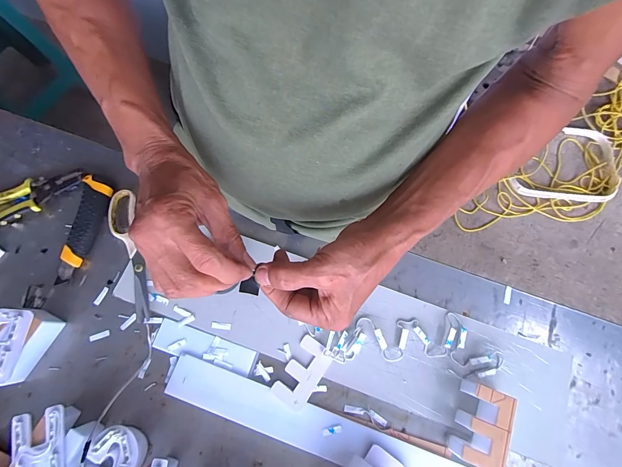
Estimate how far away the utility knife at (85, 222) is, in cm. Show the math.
Edge pixels: (91, 174), (60, 283)
Real span across the view ≈ 16.2 cm
Apparent span = √((91 - 60)² + (283 - 174)²) = 113 px
Focal length ≈ 320 px
Distance = focal length · real span / apparent span = 320 · 16.2 / 113 = 45.9 cm
